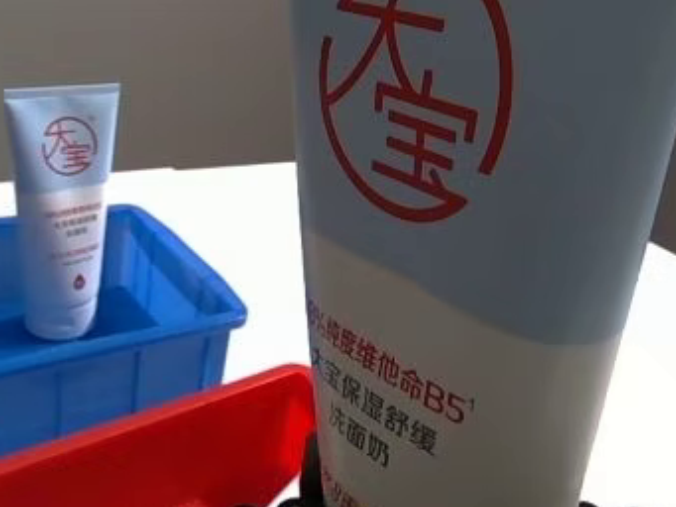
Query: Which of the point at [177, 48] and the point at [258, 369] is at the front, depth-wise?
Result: the point at [258, 369]
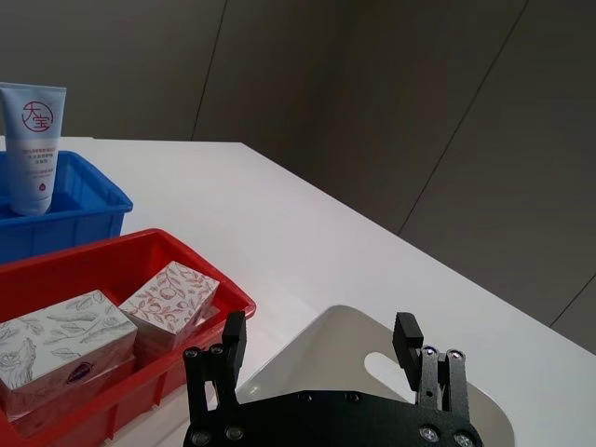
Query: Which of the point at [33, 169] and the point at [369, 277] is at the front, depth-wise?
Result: the point at [33, 169]
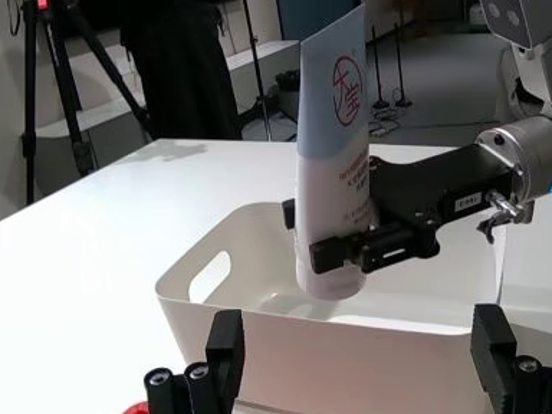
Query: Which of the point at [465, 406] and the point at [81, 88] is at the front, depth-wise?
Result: the point at [465, 406]
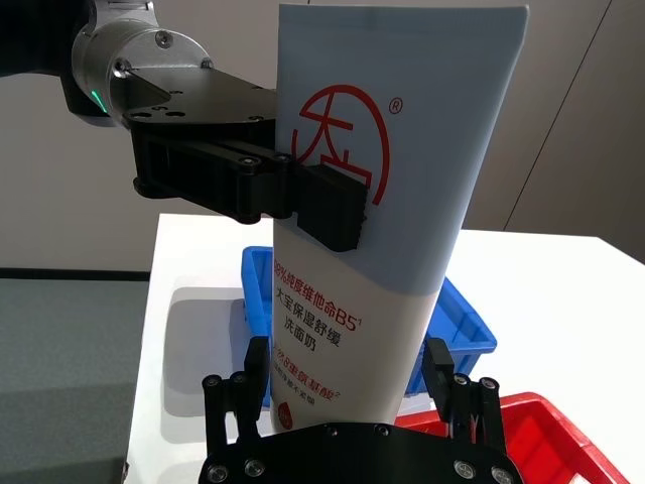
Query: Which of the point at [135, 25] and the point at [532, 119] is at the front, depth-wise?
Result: the point at [135, 25]
